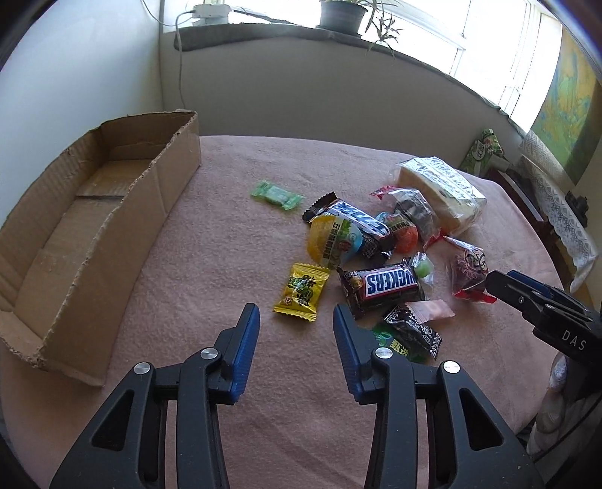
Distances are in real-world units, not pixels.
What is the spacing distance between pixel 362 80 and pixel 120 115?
2.127ft

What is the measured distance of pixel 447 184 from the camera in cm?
22.2

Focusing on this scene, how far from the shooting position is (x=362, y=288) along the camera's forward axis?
0.148 metres

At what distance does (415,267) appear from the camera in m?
0.173

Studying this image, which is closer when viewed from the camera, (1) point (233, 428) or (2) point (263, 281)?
(1) point (233, 428)

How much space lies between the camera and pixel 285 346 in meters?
0.134

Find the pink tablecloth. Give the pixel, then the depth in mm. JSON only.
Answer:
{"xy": [211, 241], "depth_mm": 177}

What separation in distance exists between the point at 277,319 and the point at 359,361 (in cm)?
7.9

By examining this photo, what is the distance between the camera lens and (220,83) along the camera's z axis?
499mm

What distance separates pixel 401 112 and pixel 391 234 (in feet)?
2.241

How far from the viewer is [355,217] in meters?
0.188

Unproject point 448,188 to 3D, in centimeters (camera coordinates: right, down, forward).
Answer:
(17.4, -7.1, 21.7)

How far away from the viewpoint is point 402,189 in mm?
216

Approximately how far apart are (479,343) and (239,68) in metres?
0.740

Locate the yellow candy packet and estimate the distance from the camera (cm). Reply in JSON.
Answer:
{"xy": [302, 288], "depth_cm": 15.5}

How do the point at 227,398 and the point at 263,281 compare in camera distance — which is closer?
the point at 227,398

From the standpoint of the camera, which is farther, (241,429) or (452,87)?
(452,87)

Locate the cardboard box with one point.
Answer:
(94, 226)

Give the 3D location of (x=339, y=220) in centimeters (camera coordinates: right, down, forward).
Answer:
(3.3, -2.3, 17.6)

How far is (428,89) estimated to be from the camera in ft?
1.787
